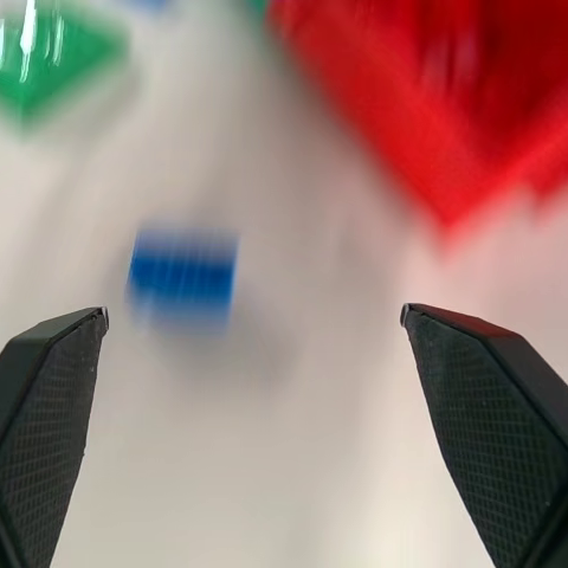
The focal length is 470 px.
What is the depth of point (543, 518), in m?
0.06
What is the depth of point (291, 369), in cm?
15.0
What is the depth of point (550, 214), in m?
0.19
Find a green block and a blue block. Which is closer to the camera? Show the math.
Green block: pixel (40, 59), depth ~ 18.9 cm
Blue block: pixel (182, 273), depth ~ 15.1 cm
Comparison: 15.1 < 18.9
Closer: blue block
